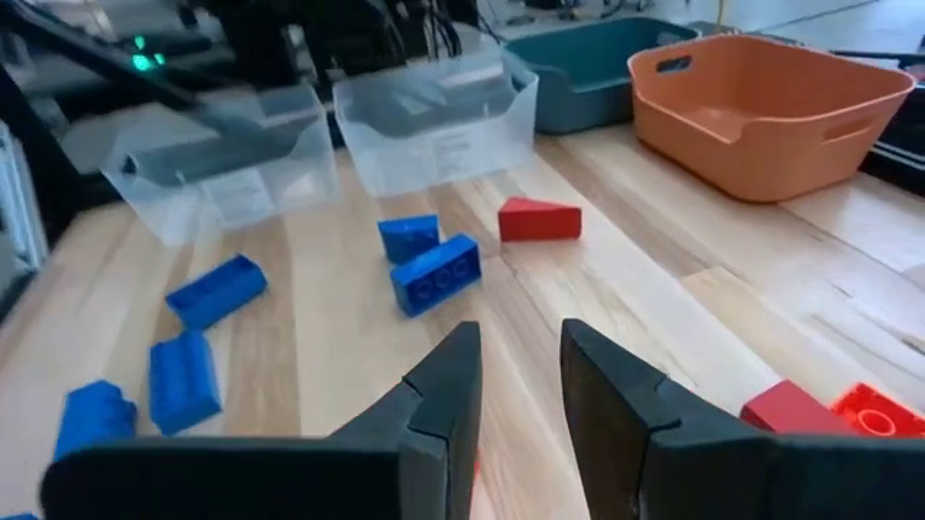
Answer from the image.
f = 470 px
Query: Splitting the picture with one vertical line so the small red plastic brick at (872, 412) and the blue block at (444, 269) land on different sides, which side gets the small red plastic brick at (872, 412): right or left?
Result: right
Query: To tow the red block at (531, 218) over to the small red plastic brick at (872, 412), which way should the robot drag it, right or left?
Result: right
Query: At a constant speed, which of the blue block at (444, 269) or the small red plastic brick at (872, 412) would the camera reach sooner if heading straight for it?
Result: the small red plastic brick
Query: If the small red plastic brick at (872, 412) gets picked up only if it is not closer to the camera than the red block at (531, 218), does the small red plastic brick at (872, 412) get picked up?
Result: no
